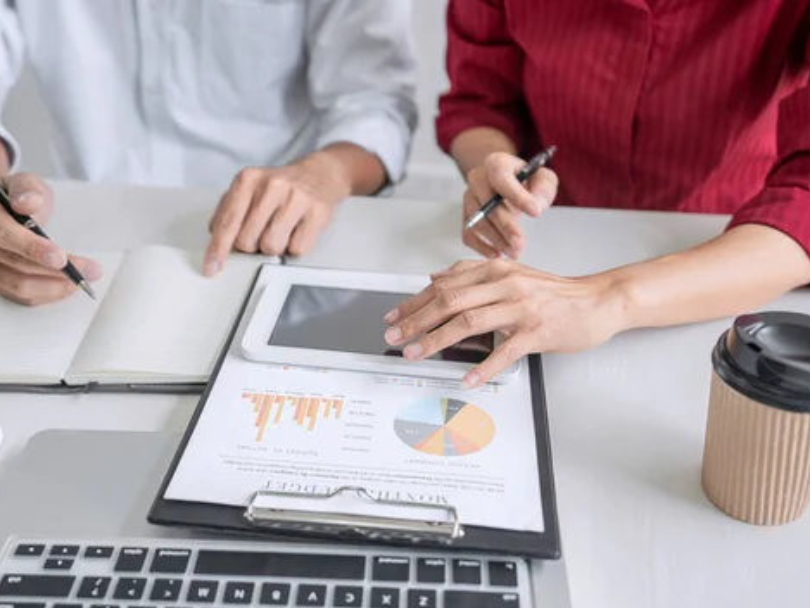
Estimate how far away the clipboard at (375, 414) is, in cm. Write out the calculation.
Endpoints: (148, 512), (560, 549)
Physical size ≈ 25.0 cm
Size in pixels = √((560 - 148)² + (549 - 512)²) = 414 px
Focal length ≈ 880 px
Distance = focal length · physical size / size in pixels = 880 · 25.0 / 414 = 53.1 cm
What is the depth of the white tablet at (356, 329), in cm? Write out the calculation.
Endpoints: (250, 315), (493, 337)
Physical size ≈ 19.7 cm
Size in pixels = √((493 - 250)² + (337 - 315)²) = 244 px
Distance = focal length · physical size / size in pixels = 880 · 19.7 / 244 = 71.0 cm
